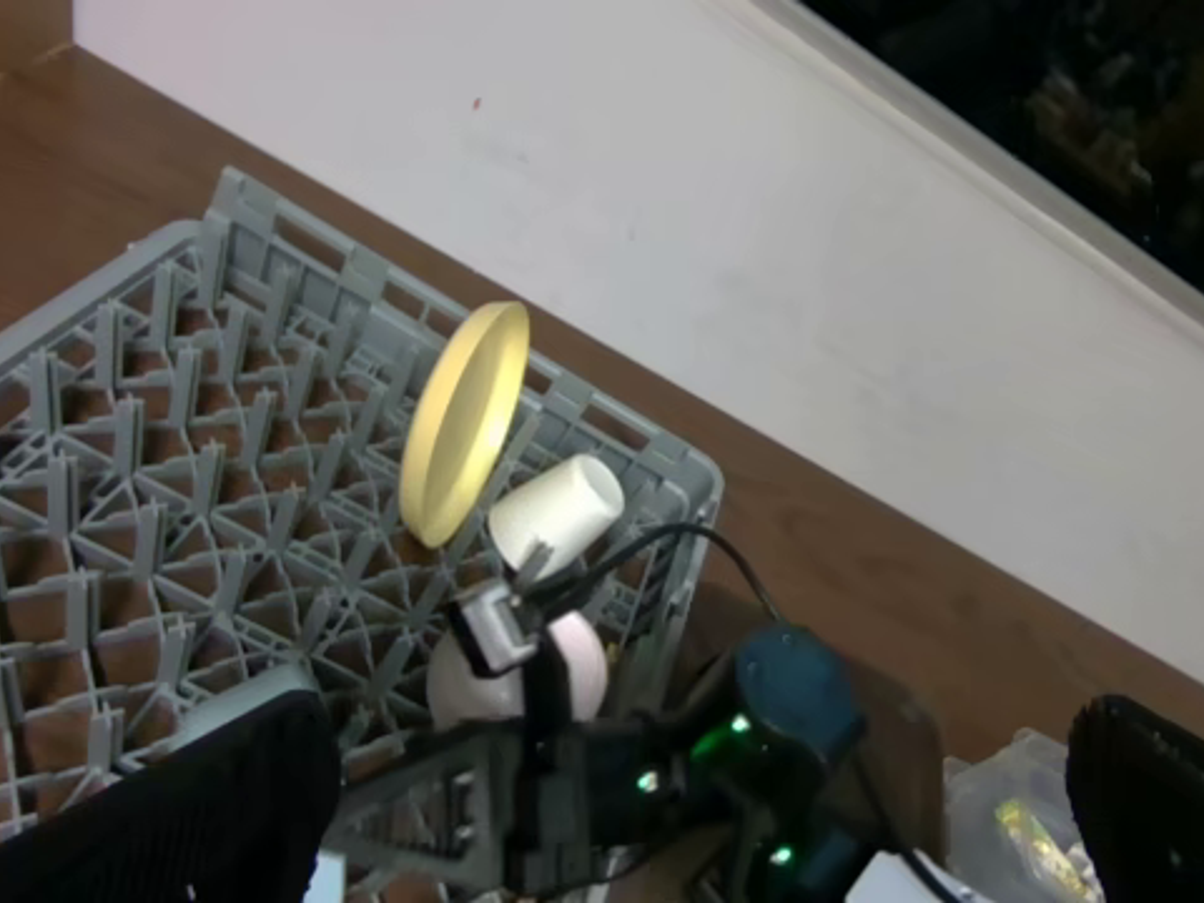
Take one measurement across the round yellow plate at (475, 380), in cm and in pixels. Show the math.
Physical size ~ 16.7 cm
Edge pixels: (416, 534), (509, 301)
Size in pixels = sqrt((509 - 416)**2 + (534 - 301)**2) = 251 px
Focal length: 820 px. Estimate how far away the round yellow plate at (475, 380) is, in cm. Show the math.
Depth = focal length * physical size / size in pixels = 820 * 16.7 / 251 = 54.6 cm
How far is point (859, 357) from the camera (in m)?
0.837
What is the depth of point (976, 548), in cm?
99.1
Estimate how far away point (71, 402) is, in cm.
55.5
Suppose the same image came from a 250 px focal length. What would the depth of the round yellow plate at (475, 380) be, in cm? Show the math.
Depth = focal length * physical size / size in pixels = 250 * 16.7 / 251 = 16.6 cm
